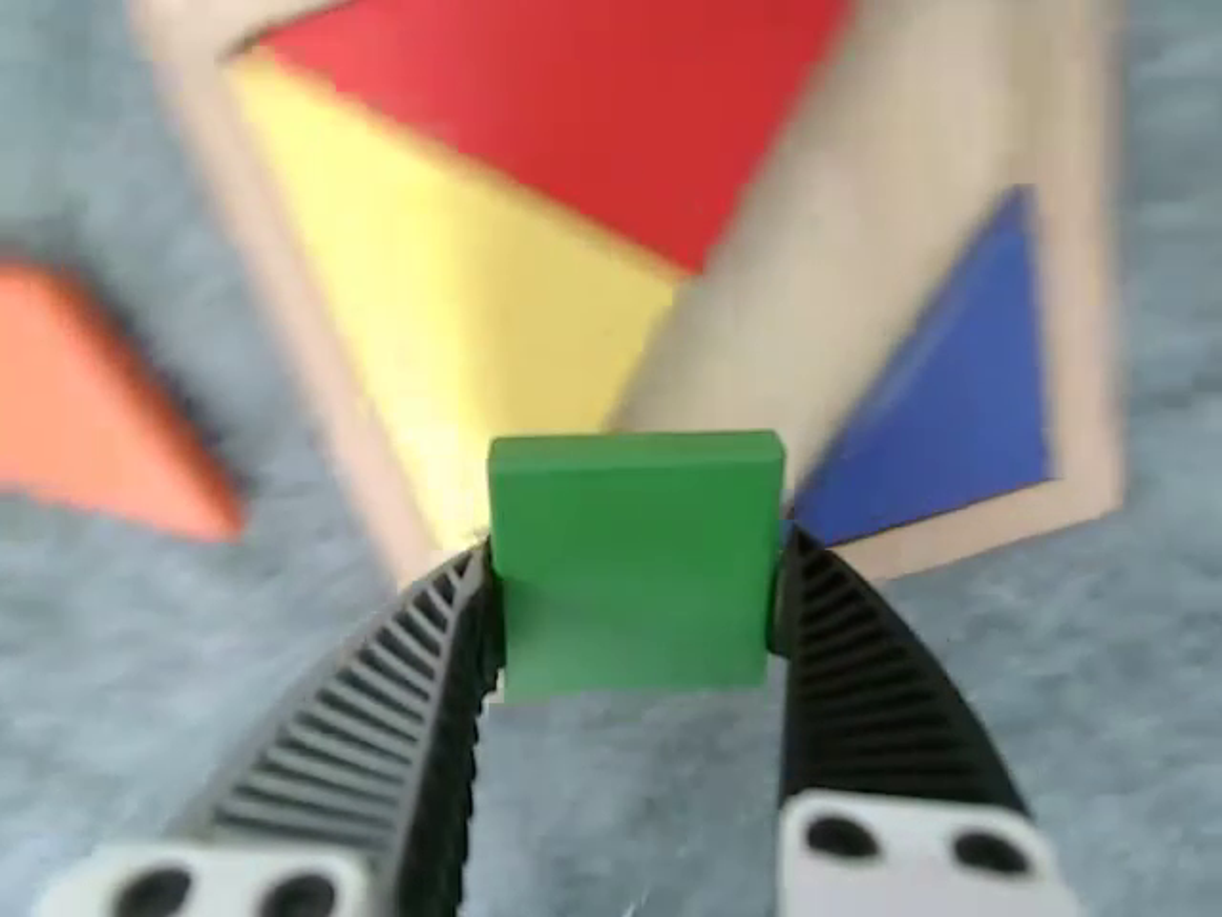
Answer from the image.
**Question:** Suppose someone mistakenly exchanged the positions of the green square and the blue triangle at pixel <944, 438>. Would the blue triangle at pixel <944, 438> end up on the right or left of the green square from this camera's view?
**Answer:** left

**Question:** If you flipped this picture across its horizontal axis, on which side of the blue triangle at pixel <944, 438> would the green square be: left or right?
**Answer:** left

